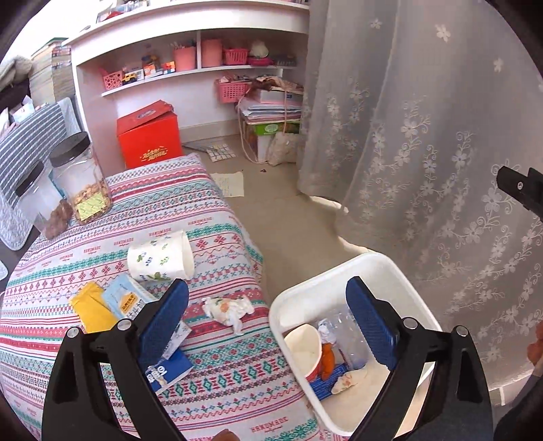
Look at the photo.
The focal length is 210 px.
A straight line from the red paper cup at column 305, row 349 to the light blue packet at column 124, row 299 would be 341 mm long.
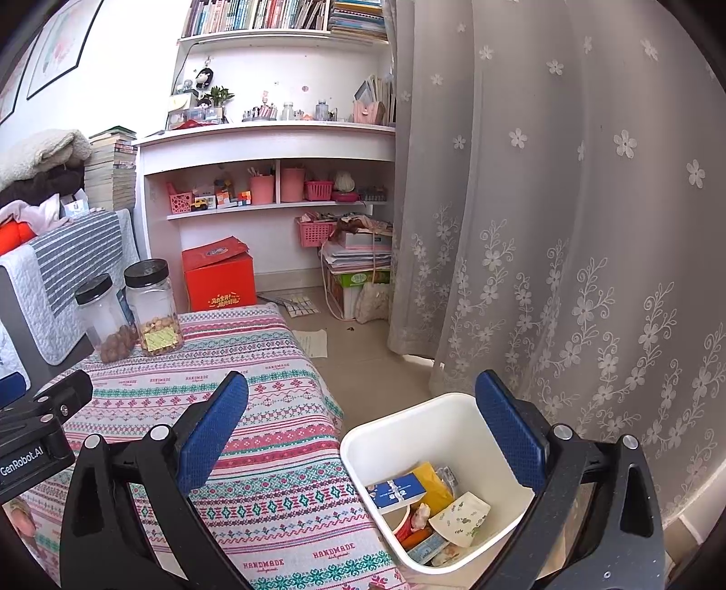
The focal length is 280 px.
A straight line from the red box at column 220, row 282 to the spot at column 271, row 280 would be 456 mm long.
